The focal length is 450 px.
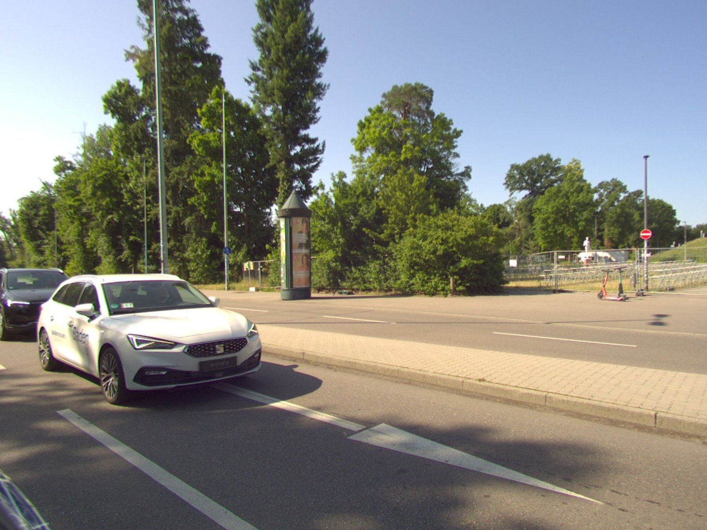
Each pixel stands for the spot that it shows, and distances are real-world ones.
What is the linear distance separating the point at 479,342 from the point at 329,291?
695 inches

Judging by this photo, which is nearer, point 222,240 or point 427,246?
point 427,246

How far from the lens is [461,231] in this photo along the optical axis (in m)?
21.6

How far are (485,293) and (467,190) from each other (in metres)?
33.0

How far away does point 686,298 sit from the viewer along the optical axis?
17.5m

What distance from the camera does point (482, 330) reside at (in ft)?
36.6

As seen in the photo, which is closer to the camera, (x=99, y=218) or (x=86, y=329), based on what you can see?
(x=86, y=329)

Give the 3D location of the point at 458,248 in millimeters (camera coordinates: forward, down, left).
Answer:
(21597, -759, -5102)

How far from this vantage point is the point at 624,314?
14.1 meters

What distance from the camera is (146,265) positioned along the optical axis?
141ft

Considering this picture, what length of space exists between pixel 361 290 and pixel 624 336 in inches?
628

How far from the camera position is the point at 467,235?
69.7 ft

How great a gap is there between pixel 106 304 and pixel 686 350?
379 inches

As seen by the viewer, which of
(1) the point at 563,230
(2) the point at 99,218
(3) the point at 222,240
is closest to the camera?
(3) the point at 222,240

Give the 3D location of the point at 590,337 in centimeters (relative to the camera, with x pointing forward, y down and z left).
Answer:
(1012, 160, -540)

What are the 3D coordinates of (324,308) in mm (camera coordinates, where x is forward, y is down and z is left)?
(18621, 1734, 1175)

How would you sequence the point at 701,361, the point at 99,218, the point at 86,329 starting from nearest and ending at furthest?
the point at 86,329
the point at 701,361
the point at 99,218

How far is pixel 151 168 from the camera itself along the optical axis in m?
43.5

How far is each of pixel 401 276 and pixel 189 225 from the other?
22805 mm

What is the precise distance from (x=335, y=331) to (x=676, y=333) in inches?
325

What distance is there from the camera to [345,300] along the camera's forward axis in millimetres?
21703

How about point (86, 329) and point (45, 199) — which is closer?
point (86, 329)

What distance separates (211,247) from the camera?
40.0 metres
